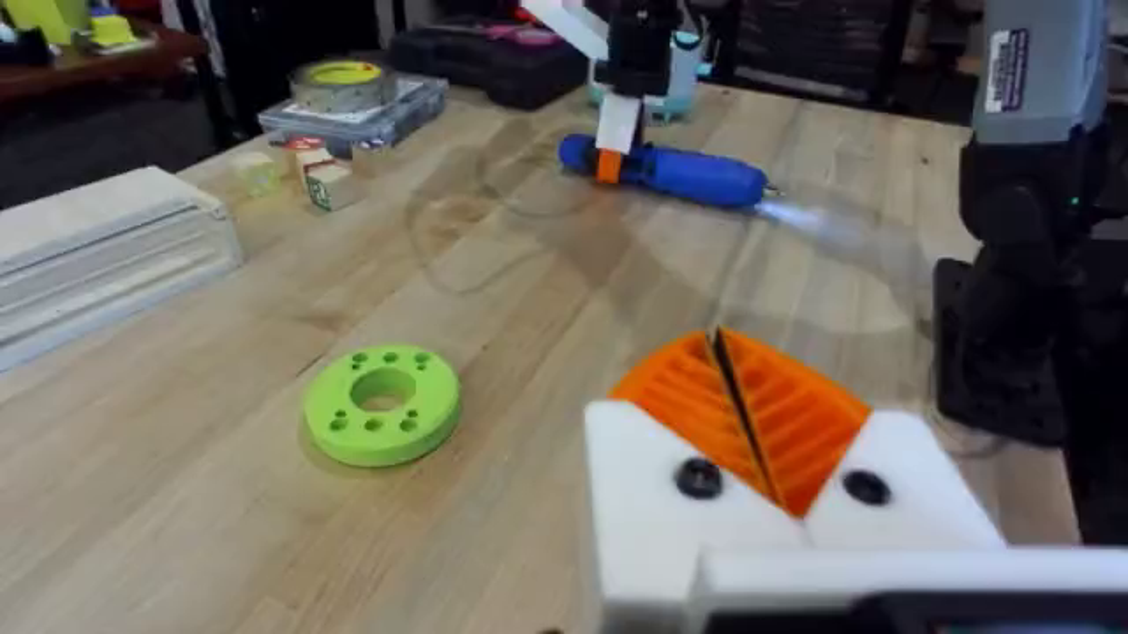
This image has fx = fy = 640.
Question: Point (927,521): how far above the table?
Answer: ~0.21 m

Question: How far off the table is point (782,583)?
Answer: ~0.22 m

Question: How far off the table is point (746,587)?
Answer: ~0.22 m

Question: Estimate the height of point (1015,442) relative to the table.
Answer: ~0.00 m

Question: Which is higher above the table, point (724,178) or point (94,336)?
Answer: point (724,178)

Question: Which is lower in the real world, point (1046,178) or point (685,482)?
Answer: point (1046,178)

